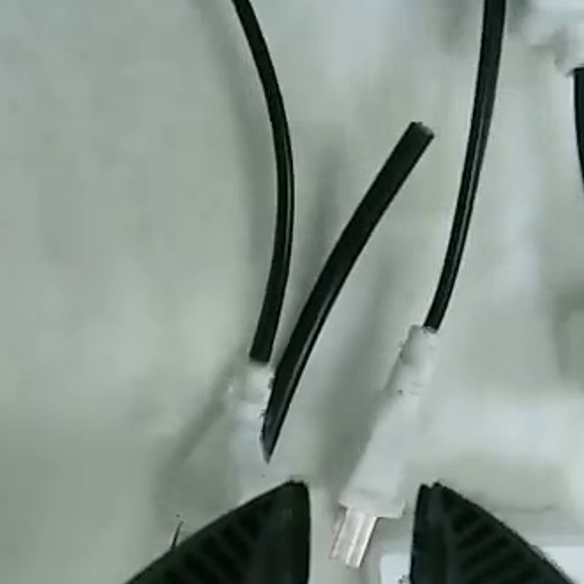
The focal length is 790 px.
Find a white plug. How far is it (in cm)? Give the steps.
Location: (374, 493)
Opposite edges: (347, 563), (439, 341)
Apparent size = √((439 − 347)² + (563 − 341)²) = 240 px
Physical size ≈ 5.2 cm
Depth = focal length × physical size ÷ apparent size = 790 × 5.2 ÷ 240 = 17.1 cm
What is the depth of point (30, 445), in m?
0.171
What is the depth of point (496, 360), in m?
0.173
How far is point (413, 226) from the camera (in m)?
0.168
